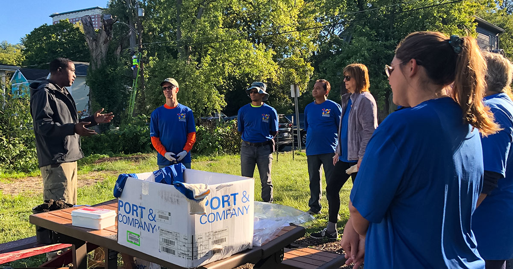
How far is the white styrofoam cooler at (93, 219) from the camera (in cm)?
263.9
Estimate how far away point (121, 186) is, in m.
2.180
